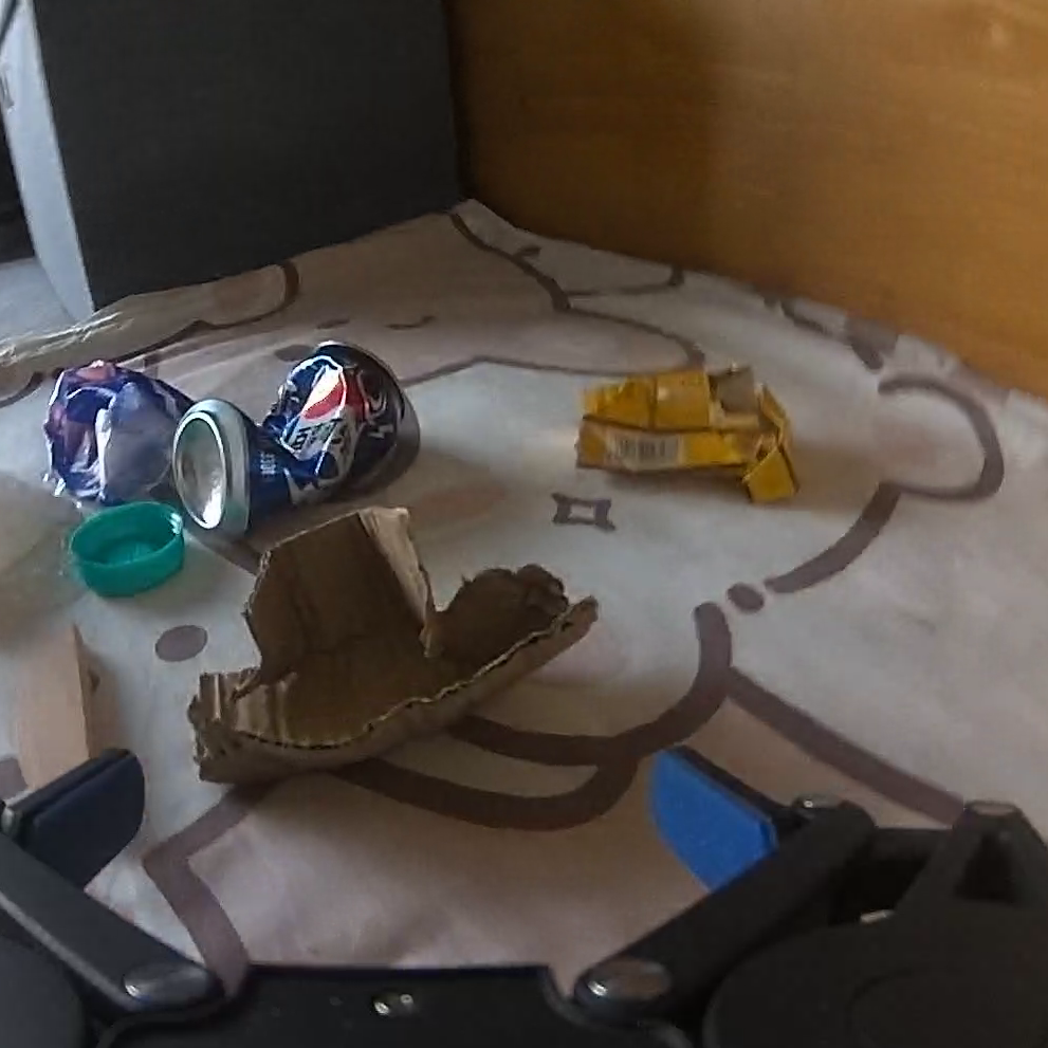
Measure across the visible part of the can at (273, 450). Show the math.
True size ≈ 11.0 cm
Edges: (181, 496), (402, 389)
Size in pixels = sqrt((402 - 181)^2 + (496 - 389)^2) = 246 px
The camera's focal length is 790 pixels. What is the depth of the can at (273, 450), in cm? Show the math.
Distance from the camera = focal length * true size / size in pixels = 790 * 11.0 / 246 = 35.3 cm
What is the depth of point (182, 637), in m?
0.284
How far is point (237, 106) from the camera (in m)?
0.533
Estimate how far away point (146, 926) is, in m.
0.185
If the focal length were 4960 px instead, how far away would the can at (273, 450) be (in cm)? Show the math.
Distance from the camera = focal length * true size / size in pixels = 4960 * 11.0 / 246 = 221.8 cm
